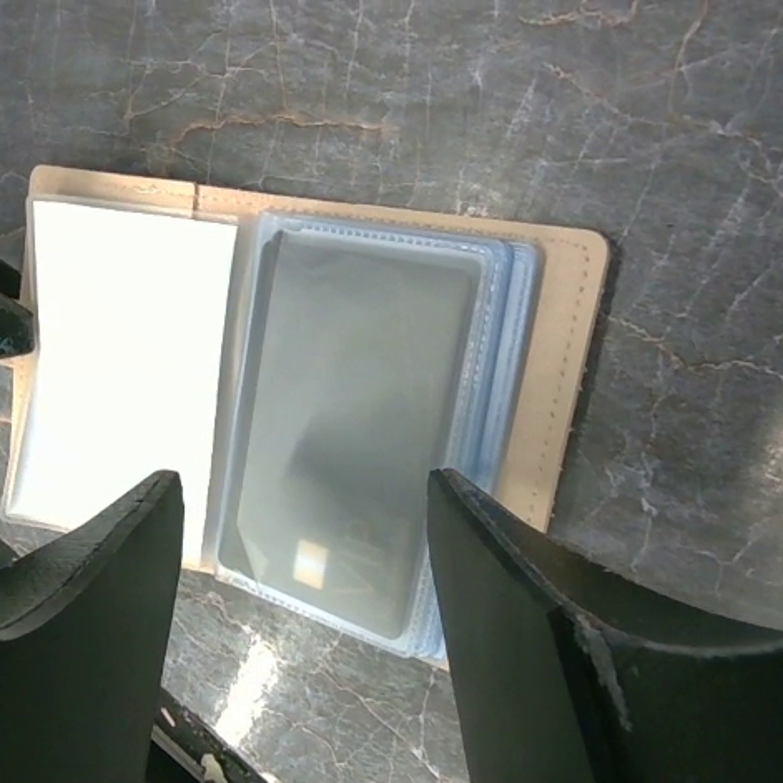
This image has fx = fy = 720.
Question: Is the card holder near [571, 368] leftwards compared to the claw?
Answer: No

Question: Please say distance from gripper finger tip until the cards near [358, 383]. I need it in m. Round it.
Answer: 0.03 m, roughly.

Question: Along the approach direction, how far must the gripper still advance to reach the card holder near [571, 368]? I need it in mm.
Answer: Around 18 mm forward.

